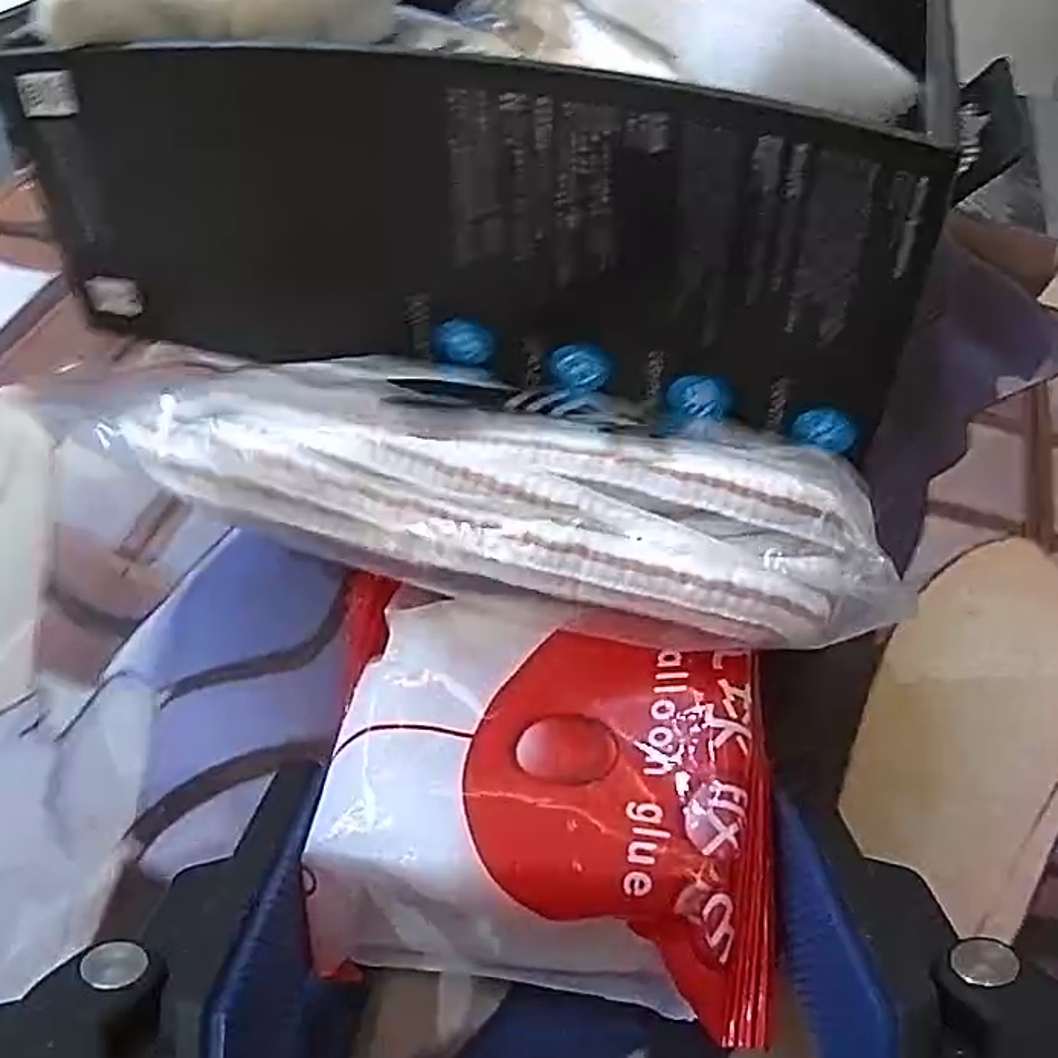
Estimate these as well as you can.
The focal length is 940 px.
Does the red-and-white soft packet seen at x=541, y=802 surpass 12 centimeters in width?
no
